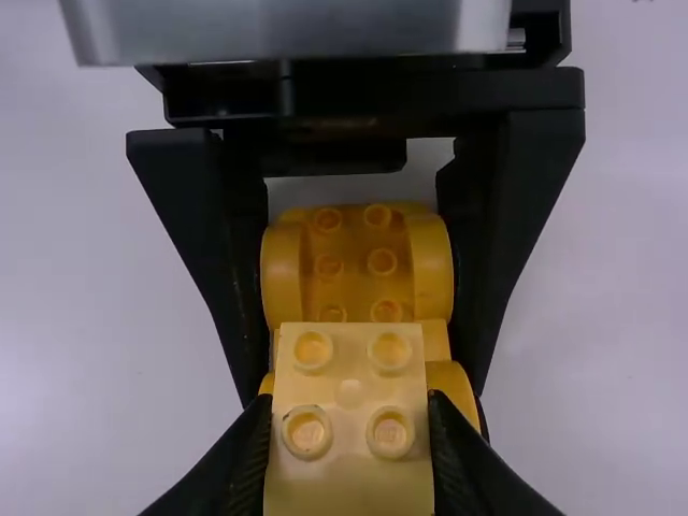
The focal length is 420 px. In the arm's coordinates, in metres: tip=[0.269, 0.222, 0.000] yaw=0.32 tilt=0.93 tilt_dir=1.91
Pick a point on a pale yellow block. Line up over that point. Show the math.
Pale yellow block: pixel (349, 473)
Where the gripper would land: (348, 417)
Gap right in the picture ≈ 0.000 m
Gap up in the picture ≈ -0.012 m
Picture right, in the arm's axes = (cos(yaw), sin(yaw)) = (cos(0.32), sin(0.32)) = (0.949, 0.315)
Picture up, in the arm's axes = (-sin(yaw), cos(yaw)) = (-0.315, 0.949)
Move = gap right · picture right + gap up · picture up = 0.000 · (0.949, 0.315) + (-0.012) · (-0.315, 0.949) = (0.004, -0.011) m
Goal = tip + move = (0.269, 0.222) + (0.004, -0.011) = (0.273, 0.211) m
Distance to move = √(0.004² + (-0.011)²) = 0.012 m
Already lined up (within 0.02 m)? 0.012 < 0.02, so yes
